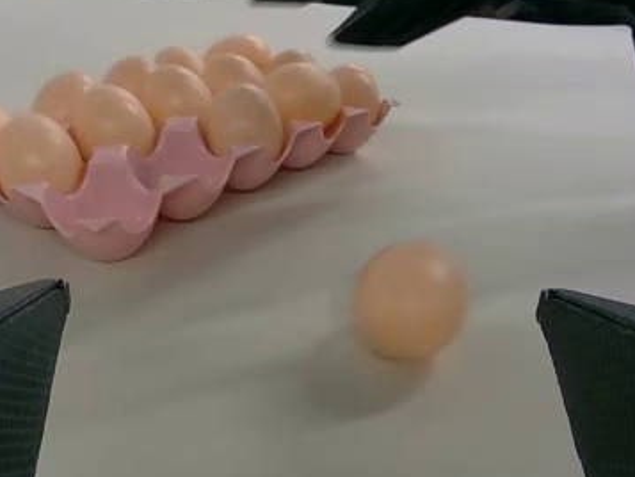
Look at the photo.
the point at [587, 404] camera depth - 90 mm.
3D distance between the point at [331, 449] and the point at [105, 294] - 113 mm.
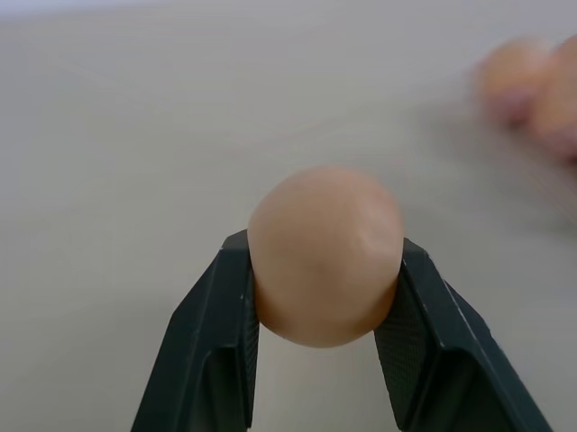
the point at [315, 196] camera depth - 71 mm.
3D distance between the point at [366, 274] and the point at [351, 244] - 7 mm.
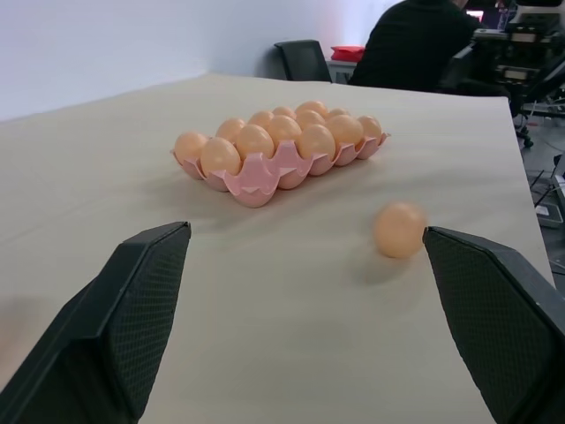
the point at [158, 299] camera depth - 76 mm.
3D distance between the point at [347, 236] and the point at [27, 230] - 257 mm.
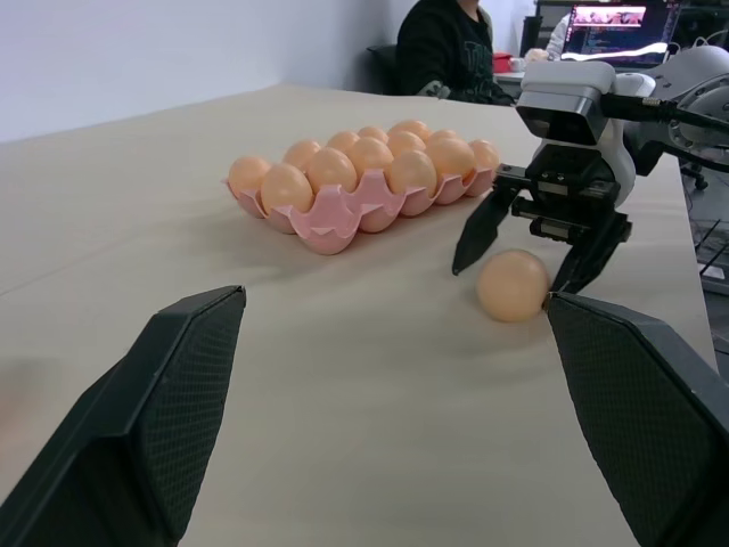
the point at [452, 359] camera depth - 217 mm.
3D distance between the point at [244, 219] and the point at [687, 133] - 313 mm.
